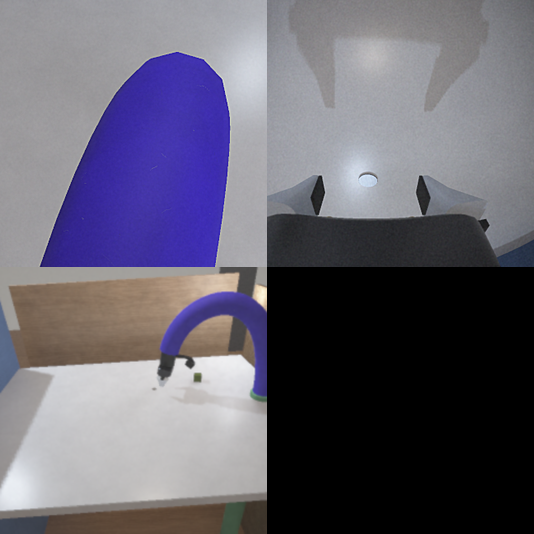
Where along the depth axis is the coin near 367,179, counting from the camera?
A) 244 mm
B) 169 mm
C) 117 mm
B
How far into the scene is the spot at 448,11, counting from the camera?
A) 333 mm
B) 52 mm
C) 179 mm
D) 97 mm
D
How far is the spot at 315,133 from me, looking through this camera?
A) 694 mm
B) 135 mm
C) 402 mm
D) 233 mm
B
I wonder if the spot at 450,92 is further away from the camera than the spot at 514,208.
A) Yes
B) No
B
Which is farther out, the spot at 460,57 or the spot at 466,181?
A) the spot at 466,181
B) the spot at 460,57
A
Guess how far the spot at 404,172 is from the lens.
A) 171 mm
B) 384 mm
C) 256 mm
A
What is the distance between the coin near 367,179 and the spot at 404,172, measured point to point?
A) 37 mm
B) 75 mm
A
